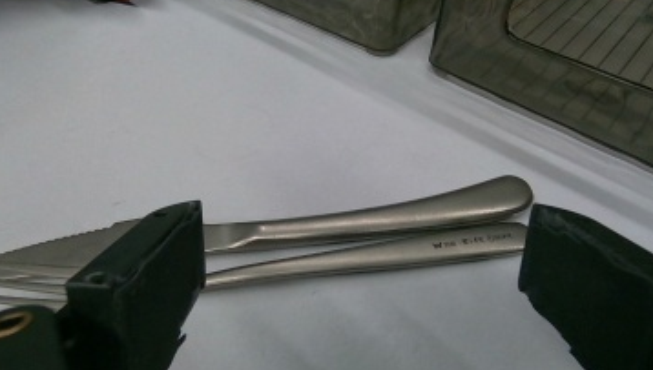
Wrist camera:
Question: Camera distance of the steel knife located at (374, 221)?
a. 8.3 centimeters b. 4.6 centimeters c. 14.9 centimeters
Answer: c.

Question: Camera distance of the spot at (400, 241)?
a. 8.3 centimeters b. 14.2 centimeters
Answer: b.

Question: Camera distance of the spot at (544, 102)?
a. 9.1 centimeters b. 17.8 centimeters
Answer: b.

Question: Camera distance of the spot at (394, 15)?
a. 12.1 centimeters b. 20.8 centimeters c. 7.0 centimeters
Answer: b.

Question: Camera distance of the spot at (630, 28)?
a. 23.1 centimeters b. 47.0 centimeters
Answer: a.

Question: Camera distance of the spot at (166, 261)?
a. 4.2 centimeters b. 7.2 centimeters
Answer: b.

